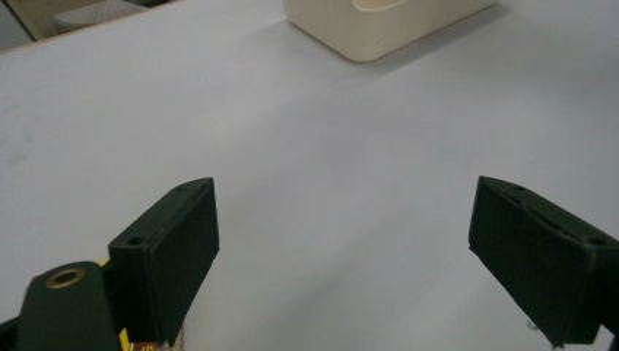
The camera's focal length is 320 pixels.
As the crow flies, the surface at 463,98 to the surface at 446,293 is 0.156 m.
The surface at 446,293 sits 0.151 m from the camera.
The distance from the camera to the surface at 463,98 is 0.241 m.
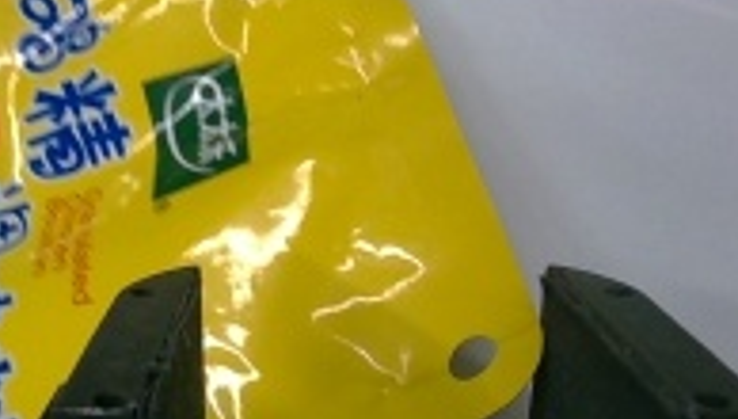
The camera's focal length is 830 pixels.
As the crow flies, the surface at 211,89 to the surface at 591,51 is 0.072 m.
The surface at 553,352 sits 0.094 m from the camera.
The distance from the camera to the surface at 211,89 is 0.160 m.
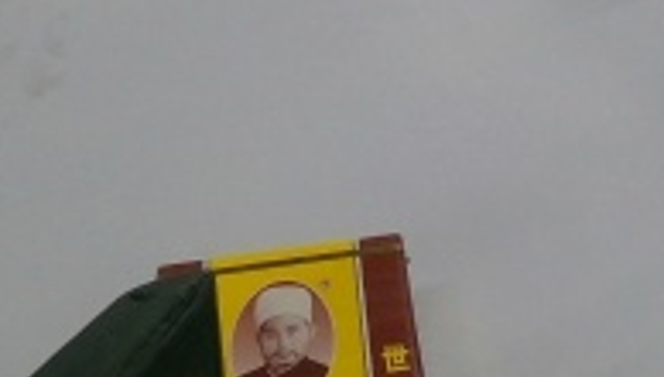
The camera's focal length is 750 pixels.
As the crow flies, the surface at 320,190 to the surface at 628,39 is 0.124 m.
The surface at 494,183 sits 0.219 m from the camera.
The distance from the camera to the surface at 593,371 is 0.169 m.
